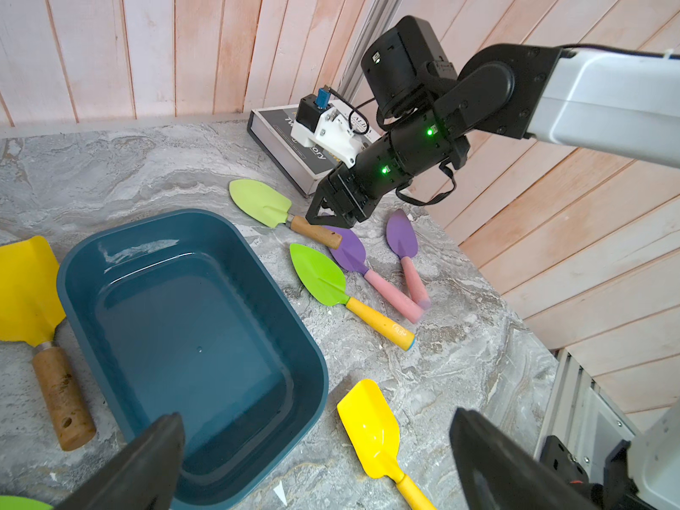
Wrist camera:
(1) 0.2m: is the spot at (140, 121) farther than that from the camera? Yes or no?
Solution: Yes.
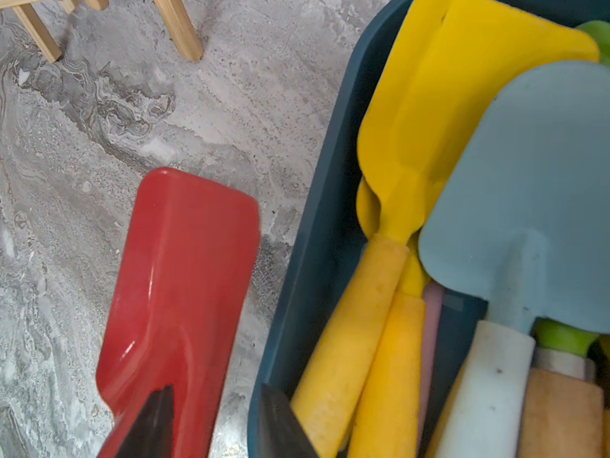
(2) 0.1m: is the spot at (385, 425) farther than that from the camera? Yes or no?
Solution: Yes.
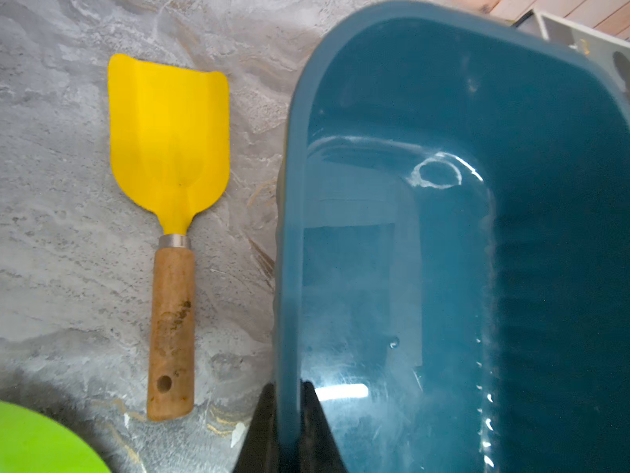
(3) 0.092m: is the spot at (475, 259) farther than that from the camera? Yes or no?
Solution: Yes.
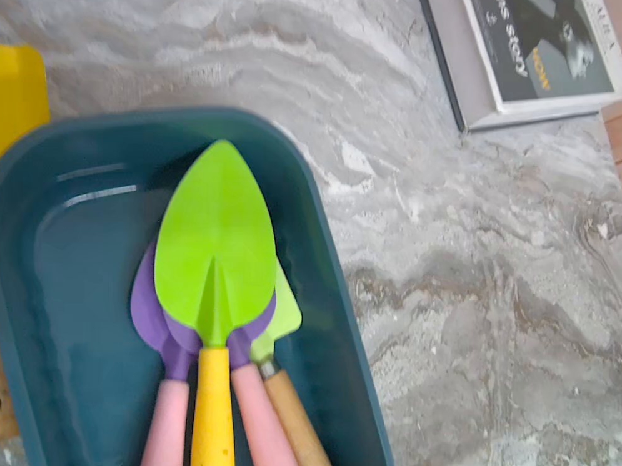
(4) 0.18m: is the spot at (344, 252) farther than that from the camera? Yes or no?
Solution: Yes.
